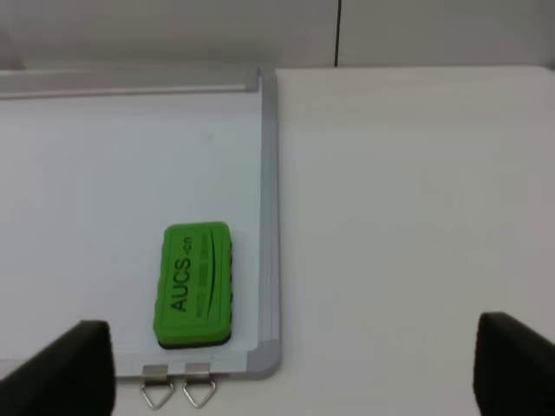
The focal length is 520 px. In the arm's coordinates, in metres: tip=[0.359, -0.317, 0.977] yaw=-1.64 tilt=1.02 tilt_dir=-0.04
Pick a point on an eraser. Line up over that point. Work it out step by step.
Eraser: at (192, 284)
Where the gripper would land: below the picture
Gap right in the picture ≈ -0.085 m
Gap up in the picture ≈ 0.152 m
Picture right, in the arm's axes = (cos(yaw), sin(yaw)) = (cos(-1.64), sin(-1.64)) = (-0.069, -0.998)
Picture up, in the arm's axes = (-sin(yaw), cos(yaw)) = (0.998, -0.069)
Move = gap right × picture right + gap up × picture up = -0.085 × (-0.069, -0.998) + 0.152 × (0.998, -0.069) = (0.158, 0.074) m
Target = tip + move = (0.359, -0.317) + (0.158, 0.074) = (0.517, -0.243) m
Length of the move = √(0.158² + 0.074²) = 0.174 m
Already lined up (within 0.02 m)? 0.174 ≥ 0.02, so no
